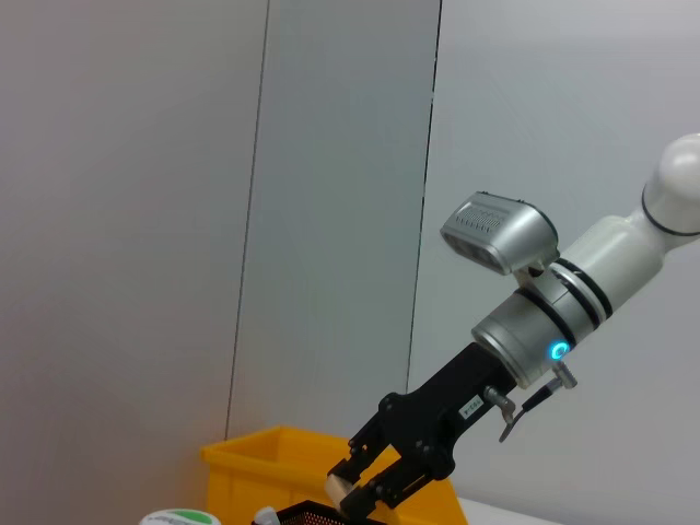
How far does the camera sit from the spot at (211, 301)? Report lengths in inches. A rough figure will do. 25 in.
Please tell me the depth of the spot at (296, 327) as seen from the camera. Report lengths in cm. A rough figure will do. 77 cm.
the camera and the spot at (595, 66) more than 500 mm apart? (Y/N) Y.
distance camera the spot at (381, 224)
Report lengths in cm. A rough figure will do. 92 cm.
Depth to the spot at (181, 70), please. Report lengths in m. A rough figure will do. 0.59 m.
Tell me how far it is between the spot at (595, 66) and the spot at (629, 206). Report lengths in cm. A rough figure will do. 20 cm.
